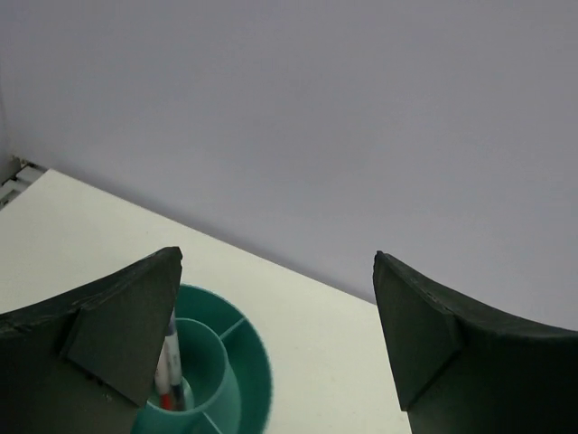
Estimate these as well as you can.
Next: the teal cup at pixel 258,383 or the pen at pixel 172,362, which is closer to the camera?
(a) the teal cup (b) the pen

(b) the pen

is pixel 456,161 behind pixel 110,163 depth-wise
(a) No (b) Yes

(a) No

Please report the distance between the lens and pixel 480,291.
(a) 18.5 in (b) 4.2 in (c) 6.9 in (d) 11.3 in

(a) 18.5 in

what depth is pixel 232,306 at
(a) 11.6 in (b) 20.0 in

(a) 11.6 in

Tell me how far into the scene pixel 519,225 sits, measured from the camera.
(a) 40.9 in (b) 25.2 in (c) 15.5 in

(c) 15.5 in

